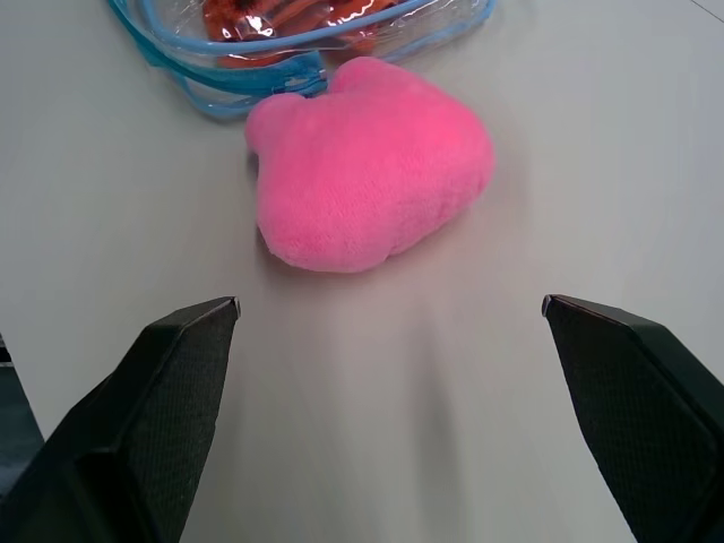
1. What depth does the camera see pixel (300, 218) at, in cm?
15.5 cm or so.
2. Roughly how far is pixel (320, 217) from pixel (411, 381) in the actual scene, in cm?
About 7.6 cm.
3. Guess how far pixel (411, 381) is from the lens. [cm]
Looks like 17.9 cm.
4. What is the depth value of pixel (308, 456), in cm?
Approximately 16.6 cm.
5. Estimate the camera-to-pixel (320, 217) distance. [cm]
15.4 cm or so.
